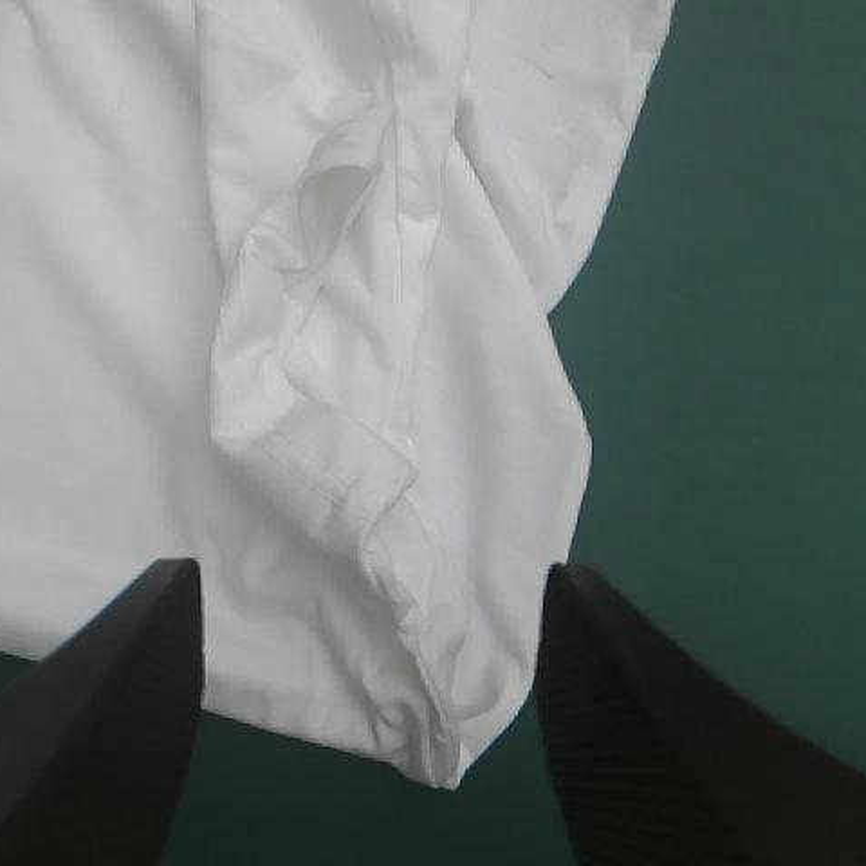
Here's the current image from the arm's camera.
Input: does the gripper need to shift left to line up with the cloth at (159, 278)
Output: yes
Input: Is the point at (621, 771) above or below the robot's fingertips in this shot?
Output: below
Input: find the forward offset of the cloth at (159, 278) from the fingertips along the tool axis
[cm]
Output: 19
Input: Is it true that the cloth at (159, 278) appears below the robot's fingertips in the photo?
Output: no
